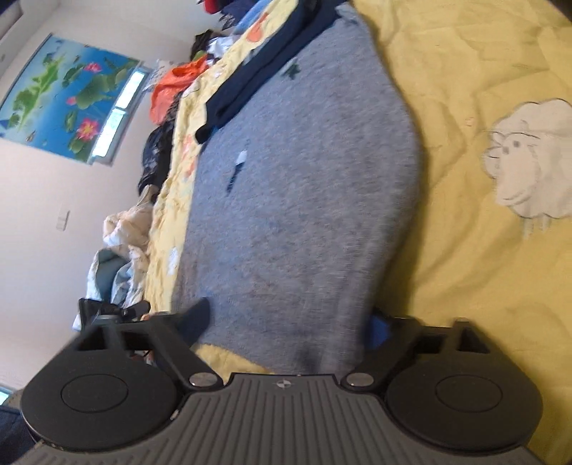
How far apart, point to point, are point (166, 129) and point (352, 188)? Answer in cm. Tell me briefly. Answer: 106.4 centimeters
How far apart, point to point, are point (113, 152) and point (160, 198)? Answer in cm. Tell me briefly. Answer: 172.2 centimeters
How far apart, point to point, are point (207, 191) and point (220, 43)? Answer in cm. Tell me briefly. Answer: 77.1 centimeters
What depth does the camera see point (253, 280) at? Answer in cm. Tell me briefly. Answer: Approximately 24.6 centimeters.
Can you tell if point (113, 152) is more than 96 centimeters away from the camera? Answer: Yes.
